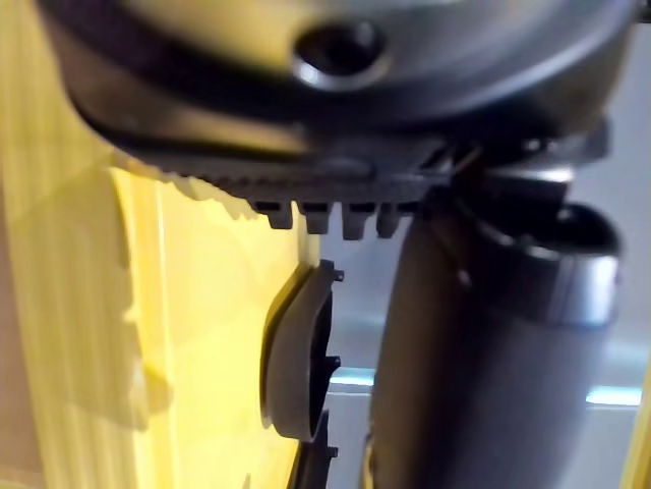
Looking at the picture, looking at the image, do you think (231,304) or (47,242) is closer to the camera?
(47,242)

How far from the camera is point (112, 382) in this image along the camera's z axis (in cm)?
10.9

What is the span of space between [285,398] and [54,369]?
0.619ft

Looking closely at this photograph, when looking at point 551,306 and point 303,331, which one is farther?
point 303,331

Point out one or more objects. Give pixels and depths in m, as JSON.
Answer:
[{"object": "housing", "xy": [295, 358], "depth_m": 0.263}]

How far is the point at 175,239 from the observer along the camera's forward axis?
0.126 metres

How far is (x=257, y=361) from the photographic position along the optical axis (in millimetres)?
255

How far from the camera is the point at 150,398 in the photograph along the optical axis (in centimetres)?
11.9

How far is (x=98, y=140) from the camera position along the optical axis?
0.291ft

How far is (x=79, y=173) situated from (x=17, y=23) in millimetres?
43

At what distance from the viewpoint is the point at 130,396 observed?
0.364 feet

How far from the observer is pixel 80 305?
0.102 meters

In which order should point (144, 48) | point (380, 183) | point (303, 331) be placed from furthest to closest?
point (303, 331) → point (380, 183) → point (144, 48)

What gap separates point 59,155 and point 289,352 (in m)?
0.209

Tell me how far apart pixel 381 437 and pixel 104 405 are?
10.6 centimetres

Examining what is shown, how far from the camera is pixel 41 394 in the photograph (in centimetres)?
11.4

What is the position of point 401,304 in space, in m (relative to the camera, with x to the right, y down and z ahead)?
(0.013, 0.009, 0.065)

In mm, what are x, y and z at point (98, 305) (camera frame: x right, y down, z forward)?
(-80, 15, 101)
